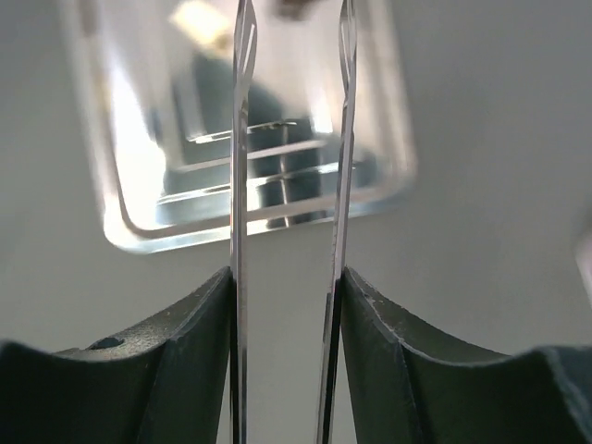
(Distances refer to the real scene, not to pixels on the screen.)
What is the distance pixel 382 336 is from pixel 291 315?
23.4 cm

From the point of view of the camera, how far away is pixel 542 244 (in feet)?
0.987

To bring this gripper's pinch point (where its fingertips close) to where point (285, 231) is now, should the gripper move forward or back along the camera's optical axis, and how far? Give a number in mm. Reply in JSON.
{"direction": "forward", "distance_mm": 158}

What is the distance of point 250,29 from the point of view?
11.94 inches

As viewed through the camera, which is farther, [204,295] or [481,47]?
[481,47]

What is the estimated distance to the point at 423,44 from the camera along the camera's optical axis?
29.9 cm

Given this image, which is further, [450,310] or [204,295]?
[450,310]

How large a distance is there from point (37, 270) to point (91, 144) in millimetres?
120

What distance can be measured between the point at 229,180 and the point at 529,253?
259 mm

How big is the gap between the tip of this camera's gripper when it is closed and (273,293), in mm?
164

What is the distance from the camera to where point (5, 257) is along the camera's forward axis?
31.3 cm

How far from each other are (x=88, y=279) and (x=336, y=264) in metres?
0.214

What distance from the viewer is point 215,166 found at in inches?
12.07

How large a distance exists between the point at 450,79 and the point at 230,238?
0.226m

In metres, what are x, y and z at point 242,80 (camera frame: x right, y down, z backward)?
(-0.045, -0.122, -0.304)

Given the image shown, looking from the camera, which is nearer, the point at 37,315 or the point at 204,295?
the point at 204,295

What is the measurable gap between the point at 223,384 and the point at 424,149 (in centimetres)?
25.2

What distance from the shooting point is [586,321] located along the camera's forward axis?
302 mm

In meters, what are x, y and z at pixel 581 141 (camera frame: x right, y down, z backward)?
(0.237, -0.070, -0.297)

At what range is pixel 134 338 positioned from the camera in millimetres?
77

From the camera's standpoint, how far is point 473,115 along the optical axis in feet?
0.982

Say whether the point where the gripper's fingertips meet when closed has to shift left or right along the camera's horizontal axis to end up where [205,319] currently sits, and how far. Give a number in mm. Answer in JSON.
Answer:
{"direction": "left", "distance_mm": 20}

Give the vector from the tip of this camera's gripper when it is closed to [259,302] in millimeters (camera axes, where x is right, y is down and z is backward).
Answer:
(-27, 45, -160)

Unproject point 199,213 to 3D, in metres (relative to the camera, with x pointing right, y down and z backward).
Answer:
(-0.082, -0.010, -0.307)

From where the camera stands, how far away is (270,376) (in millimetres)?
310
